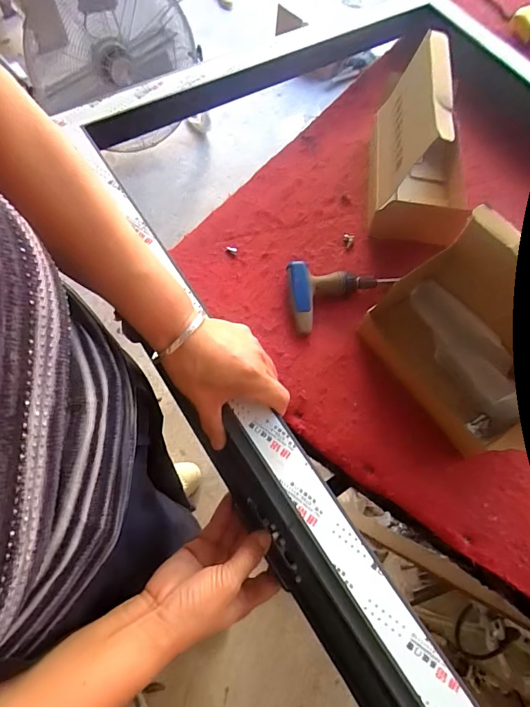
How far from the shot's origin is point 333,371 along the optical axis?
0.482 meters

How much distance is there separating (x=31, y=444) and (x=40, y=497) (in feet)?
0.079

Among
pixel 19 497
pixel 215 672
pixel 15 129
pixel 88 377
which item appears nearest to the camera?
pixel 19 497

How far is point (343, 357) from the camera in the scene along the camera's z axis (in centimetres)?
48.7

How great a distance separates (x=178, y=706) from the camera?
3.290ft

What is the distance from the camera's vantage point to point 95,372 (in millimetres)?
319

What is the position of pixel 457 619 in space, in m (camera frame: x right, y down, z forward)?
(0.427, 0.588, 0.935)

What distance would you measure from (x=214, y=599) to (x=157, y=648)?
0.169 feet

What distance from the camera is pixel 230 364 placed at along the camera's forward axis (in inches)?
14.09

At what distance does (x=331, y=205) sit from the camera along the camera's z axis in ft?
1.887

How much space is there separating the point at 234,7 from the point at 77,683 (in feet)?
7.640

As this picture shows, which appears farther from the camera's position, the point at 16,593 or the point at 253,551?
the point at 253,551

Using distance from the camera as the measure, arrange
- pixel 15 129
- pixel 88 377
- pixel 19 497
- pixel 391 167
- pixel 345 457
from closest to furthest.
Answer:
pixel 19 497, pixel 15 129, pixel 88 377, pixel 345 457, pixel 391 167

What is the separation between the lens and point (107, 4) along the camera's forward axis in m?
1.205

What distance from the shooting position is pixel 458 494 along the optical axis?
0.438 meters

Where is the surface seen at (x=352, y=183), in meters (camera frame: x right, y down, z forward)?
(0.123, -0.240, 0.595)

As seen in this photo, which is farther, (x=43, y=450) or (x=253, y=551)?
(x=253, y=551)

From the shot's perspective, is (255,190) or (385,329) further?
(255,190)

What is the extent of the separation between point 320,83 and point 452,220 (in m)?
1.588

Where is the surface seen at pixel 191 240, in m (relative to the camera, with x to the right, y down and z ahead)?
(-0.094, -0.144, 0.536)

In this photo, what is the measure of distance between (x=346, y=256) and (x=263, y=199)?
5.37 inches

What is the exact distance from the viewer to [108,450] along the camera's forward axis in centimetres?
30.6

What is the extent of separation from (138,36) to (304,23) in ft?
3.589
